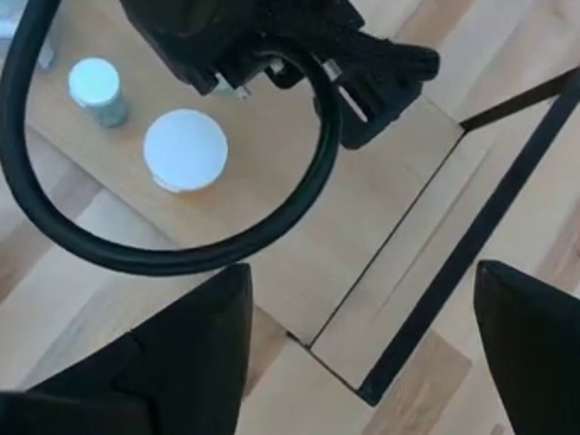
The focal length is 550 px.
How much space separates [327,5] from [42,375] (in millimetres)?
311

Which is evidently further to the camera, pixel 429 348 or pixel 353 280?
pixel 429 348

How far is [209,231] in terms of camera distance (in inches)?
14.46

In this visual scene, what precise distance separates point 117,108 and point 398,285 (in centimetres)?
24.7

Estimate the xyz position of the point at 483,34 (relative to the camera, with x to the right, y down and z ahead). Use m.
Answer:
(0.170, -0.161, 0.467)

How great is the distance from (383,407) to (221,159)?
24.0cm

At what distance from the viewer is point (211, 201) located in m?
0.369

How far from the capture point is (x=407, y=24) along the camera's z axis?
0.455 meters

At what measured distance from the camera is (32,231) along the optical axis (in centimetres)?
38.9

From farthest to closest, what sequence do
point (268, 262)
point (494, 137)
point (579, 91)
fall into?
point (494, 137) > point (268, 262) > point (579, 91)

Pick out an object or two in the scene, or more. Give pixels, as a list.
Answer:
- light-wood board (279, 252)

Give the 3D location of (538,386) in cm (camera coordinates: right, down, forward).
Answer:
(3.8, 2.6, 8.2)

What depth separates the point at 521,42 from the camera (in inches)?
18.64

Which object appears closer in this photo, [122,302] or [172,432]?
[172,432]

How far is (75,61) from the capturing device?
0.361 metres

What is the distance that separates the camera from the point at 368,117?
0.250m

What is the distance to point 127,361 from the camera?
0.068 meters

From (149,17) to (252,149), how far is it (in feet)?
0.719
